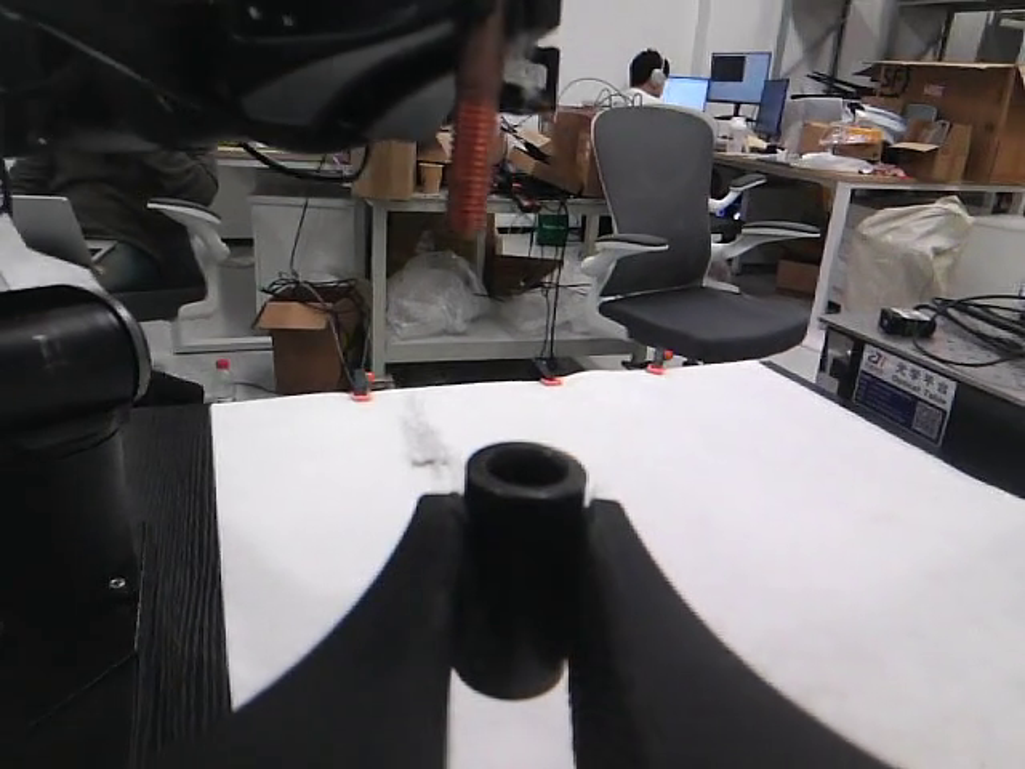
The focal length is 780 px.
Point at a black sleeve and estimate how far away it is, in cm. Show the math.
Position in the image: (522, 551)
Endpoints: (508, 698), (533, 443)
Apparent size = sqrt((533 - 508)^2 + (698 - 443)^2) = 256 px
True size: about 3.7 cm
Distance from the camera = focal length * true size / apparent size = 780 * 3.7 / 256 = 11.3 cm
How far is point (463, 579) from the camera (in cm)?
11.1
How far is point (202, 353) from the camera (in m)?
2.60
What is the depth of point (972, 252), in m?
3.41
